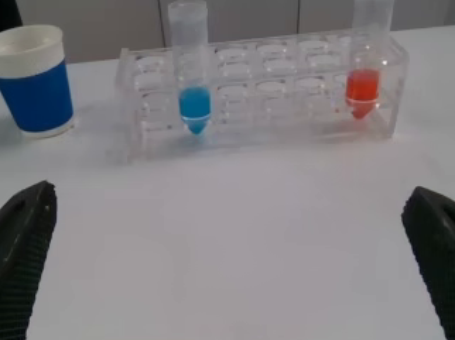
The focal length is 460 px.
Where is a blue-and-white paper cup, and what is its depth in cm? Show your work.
Position in the image: (23, 76)
Endpoints: (17, 27), (33, 135)
Apparent size = sqrt((33 - 17)**2 + (135 - 27)**2) = 109 px
Actual size ~ 10.7 cm
Distance = focal length * actual size / apparent size = 460 * 10.7 / 109 = 45.2 cm
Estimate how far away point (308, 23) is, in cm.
131.1
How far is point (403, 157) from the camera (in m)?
0.380
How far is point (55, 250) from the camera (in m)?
0.335
